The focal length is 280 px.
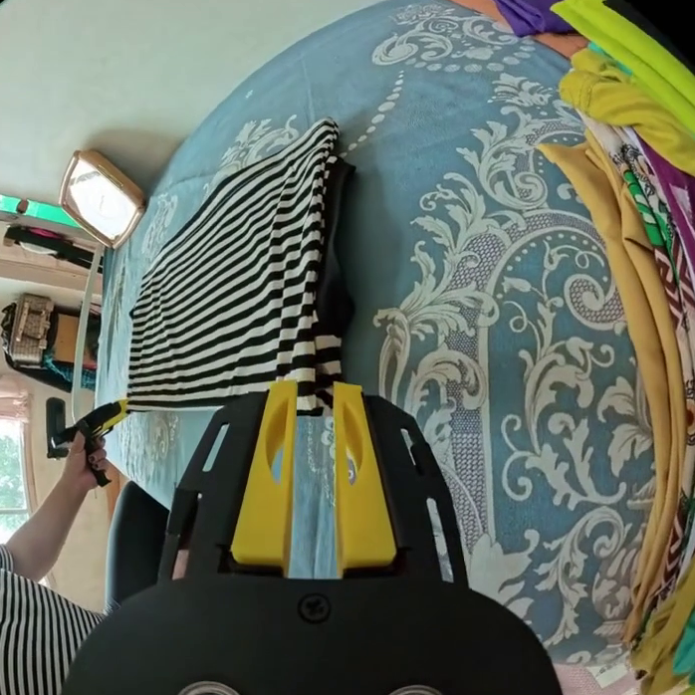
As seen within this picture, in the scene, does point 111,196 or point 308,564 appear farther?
point 111,196

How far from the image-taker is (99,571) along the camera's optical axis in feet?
6.580

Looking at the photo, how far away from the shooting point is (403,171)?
0.273 metres

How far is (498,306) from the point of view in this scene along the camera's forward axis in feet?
0.663

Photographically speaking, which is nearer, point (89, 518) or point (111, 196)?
point (111, 196)

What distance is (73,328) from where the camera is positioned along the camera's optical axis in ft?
6.788

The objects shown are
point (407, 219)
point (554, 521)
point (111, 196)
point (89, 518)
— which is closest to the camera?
point (554, 521)

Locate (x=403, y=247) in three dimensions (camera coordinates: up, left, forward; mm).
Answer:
(95, -54, 258)

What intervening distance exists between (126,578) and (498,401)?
861 mm

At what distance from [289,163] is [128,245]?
3.527ft

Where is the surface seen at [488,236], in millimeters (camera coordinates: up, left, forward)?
(96, -119, 215)

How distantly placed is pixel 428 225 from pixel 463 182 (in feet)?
0.187

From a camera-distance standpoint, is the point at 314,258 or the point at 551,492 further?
the point at 314,258

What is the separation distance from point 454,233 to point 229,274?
32.8 cm

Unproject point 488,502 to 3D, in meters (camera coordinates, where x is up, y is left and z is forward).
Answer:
(-0.107, -0.106, 0.169)

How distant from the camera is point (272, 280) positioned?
0.340 meters

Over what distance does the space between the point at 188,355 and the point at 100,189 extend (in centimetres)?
112.5

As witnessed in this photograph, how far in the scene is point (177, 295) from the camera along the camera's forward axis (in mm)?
510

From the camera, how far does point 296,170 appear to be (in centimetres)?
36.0

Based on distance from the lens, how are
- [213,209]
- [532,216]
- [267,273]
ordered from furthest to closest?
1. [213,209]
2. [267,273]
3. [532,216]

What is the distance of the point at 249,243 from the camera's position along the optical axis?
394mm

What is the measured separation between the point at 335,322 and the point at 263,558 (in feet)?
0.741

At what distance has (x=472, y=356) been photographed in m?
0.205
